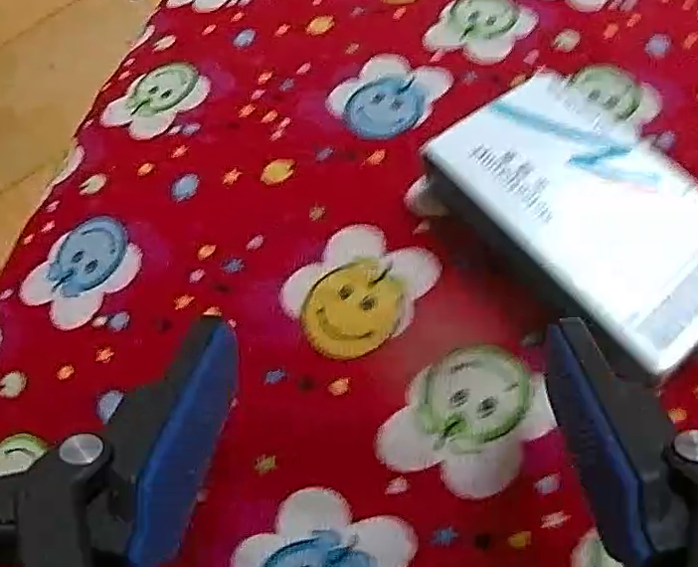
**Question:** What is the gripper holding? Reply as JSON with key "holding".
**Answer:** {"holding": null}

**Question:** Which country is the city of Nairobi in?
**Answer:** Nairobi is in Kenya.

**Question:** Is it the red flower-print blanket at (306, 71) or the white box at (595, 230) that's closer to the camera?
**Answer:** the white box

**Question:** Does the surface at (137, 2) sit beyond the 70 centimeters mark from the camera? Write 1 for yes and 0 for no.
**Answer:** 1

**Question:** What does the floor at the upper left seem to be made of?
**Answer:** Wood or wood-look material

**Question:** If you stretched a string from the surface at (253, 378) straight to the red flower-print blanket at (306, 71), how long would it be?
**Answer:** 11.4 centimeters

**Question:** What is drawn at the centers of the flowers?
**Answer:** The flowers have cartoon faces at their centers, many of them smiling.

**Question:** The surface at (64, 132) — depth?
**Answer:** 100.8 centimeters

